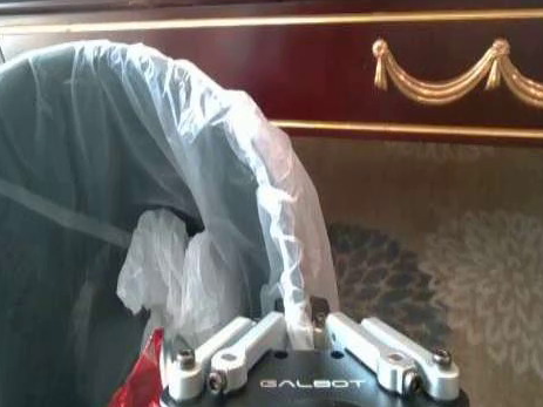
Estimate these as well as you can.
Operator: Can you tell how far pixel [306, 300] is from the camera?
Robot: Approximately 178 millimeters.
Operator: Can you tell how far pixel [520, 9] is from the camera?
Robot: Approximately 345 millimeters.
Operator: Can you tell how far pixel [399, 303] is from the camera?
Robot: Approximately 660 millimeters.
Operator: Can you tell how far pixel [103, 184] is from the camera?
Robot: Approximately 271 millimeters.
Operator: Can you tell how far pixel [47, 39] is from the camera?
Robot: Approximately 486 millimeters.
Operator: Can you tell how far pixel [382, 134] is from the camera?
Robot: Approximately 425 millimeters.
